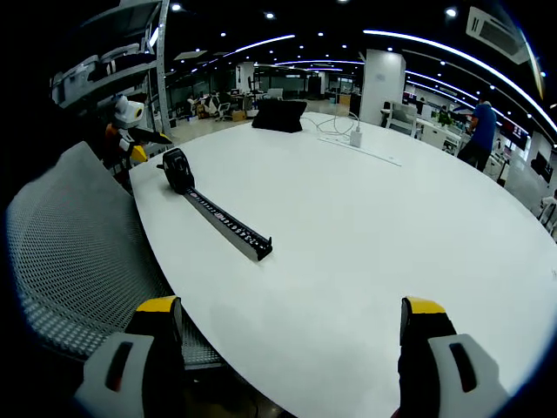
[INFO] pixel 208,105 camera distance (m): 4.547
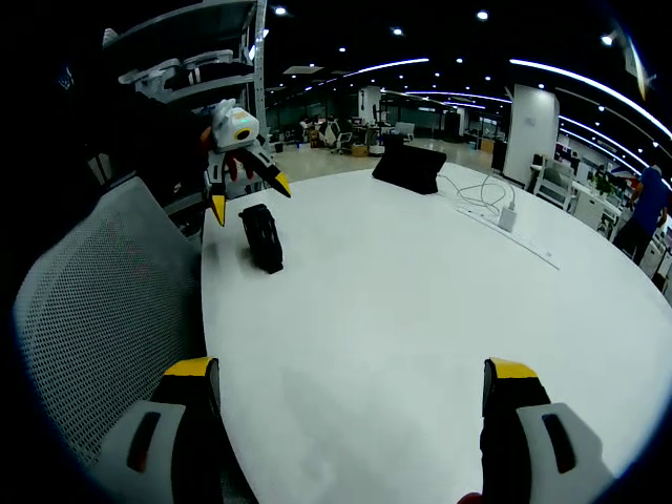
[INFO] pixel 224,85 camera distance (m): 0.767
